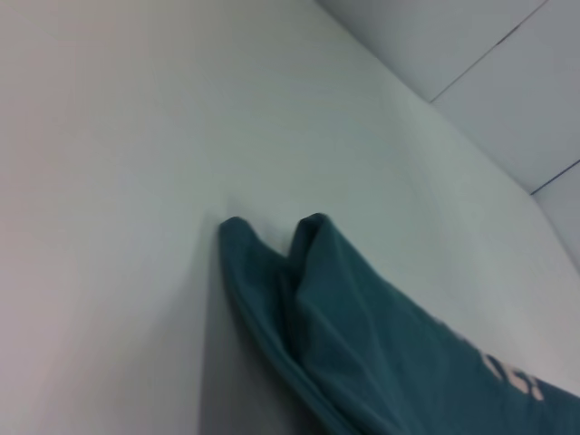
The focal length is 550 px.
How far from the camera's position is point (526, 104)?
3.585ft

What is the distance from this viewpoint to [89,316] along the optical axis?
23.8cm

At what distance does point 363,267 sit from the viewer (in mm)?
417

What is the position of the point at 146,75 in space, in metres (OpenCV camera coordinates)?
(-0.097, -0.104, 0.394)

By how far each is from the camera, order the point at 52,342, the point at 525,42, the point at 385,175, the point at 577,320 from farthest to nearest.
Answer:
the point at 525,42, the point at 577,320, the point at 385,175, the point at 52,342

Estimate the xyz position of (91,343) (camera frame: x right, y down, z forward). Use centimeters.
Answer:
(-7.9, 5.1, 23.1)

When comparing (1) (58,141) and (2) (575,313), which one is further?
(2) (575,313)

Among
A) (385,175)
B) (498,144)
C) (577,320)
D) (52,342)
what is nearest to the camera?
(52,342)

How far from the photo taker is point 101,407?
21.7cm

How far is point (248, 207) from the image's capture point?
384 millimetres

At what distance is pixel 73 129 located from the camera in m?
0.304

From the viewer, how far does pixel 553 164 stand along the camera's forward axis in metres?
1.208

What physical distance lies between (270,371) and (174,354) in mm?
62

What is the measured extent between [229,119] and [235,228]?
0.431 ft

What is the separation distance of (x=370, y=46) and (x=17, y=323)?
0.876 meters

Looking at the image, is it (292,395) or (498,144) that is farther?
(498,144)

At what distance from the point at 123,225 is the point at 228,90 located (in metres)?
0.226

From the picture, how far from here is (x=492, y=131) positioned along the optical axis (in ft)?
3.698

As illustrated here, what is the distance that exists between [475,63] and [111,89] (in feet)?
2.744

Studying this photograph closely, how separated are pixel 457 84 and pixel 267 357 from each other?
884mm

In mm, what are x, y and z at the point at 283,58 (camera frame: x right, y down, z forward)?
(-1, -186, 632)

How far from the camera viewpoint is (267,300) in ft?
1.077
